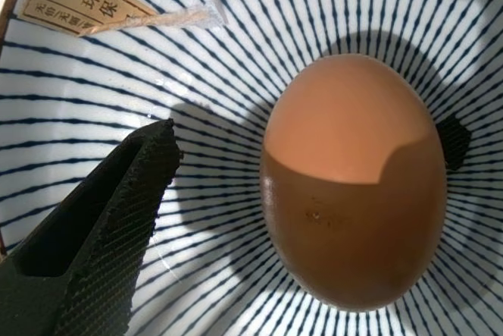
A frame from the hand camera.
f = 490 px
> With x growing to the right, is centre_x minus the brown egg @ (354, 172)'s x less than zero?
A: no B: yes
B: yes
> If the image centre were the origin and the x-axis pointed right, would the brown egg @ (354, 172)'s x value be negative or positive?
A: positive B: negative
A: positive
